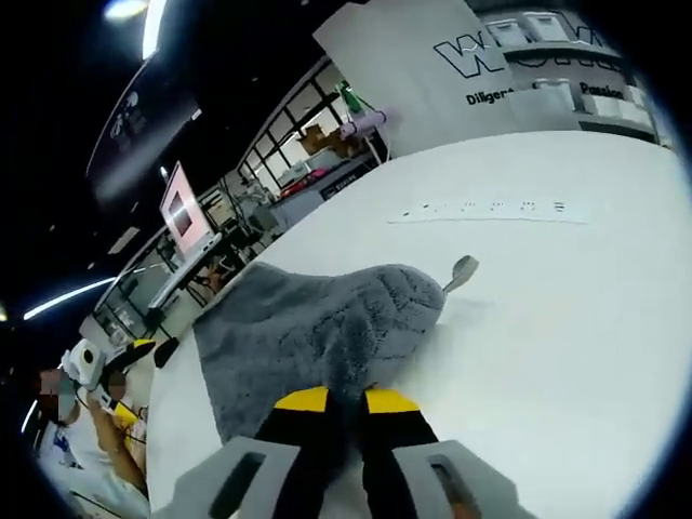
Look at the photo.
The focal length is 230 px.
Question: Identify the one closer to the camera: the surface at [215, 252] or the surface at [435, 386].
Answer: surface at [435, 386]

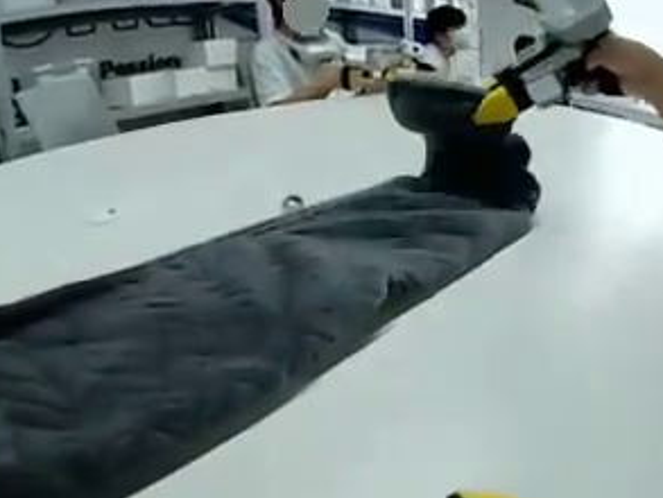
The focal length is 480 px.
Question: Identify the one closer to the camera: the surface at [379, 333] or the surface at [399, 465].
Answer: surface at [399, 465]

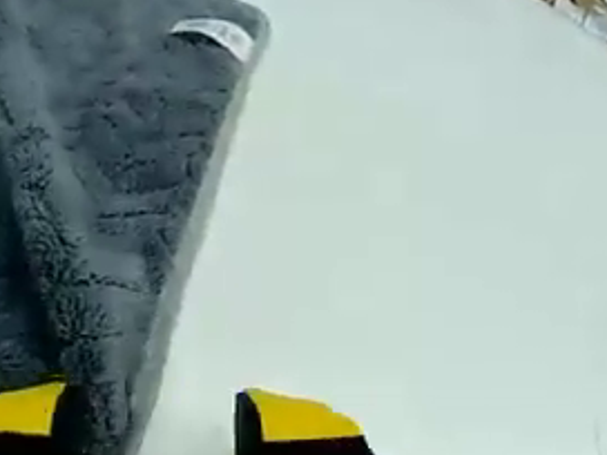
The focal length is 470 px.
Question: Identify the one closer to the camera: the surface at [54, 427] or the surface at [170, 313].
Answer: surface at [54, 427]

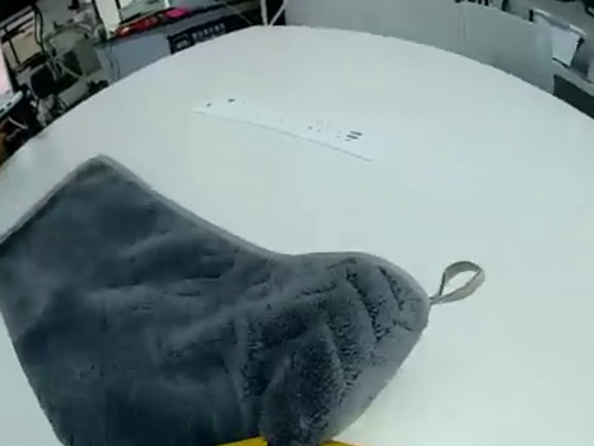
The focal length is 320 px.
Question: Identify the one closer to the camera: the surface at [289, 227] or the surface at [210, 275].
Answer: surface at [210, 275]

